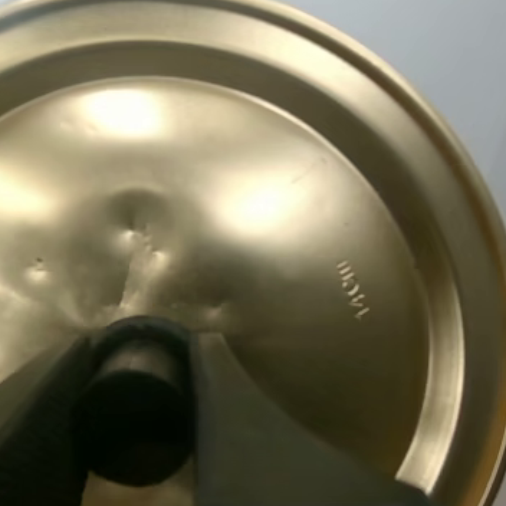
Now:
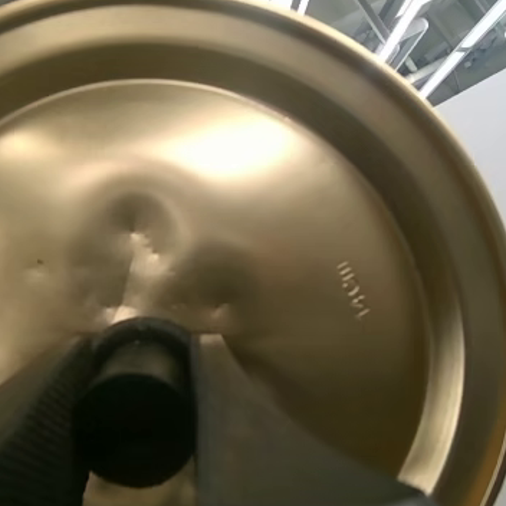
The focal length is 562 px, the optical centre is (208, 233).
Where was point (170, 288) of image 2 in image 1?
moved
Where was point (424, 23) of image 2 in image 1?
out of view
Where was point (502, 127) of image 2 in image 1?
out of view
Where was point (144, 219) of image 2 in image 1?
moved
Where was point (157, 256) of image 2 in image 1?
moved
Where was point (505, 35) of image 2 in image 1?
out of view
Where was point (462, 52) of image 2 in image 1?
out of view
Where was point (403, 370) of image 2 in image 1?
moved
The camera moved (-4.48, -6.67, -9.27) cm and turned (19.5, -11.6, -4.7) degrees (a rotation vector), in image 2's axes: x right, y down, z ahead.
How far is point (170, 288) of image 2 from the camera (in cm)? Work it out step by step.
In image 1: it moved, so can't triangulate
Depth ≈ 14.9 cm
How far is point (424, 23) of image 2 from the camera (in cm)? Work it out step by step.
In image 1: out of view, so can't triangulate
Depth ≈ 456.5 cm
